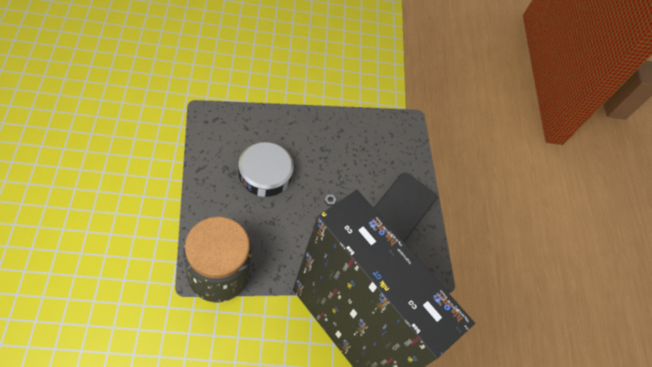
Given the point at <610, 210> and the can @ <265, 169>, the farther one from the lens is the point at <610, 210>.
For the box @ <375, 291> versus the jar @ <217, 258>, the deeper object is the jar.
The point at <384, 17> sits 1103 millimetres from the camera.
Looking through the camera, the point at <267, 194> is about 858 millimetres away.
